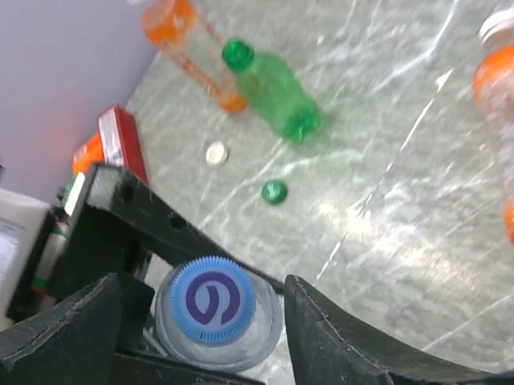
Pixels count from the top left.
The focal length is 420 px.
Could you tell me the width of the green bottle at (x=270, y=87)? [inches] 2.2 inches
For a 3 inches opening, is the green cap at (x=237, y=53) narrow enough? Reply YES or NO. YES
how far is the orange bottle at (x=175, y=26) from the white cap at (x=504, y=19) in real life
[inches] 12.5 inches
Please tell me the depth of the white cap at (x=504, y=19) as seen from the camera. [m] 0.376 meters
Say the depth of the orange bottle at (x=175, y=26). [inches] 18.3 inches
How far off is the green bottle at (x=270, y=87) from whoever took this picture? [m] 0.435 meters
